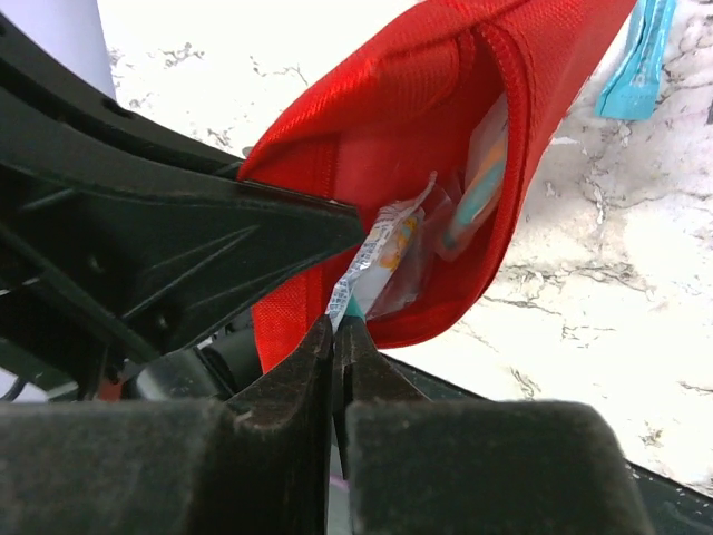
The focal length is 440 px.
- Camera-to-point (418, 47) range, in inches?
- 3.7 inches.
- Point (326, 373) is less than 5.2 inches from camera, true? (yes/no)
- yes
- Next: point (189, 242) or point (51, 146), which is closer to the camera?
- I'd say point (51, 146).
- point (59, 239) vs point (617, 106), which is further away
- Point (617, 106), by depth.
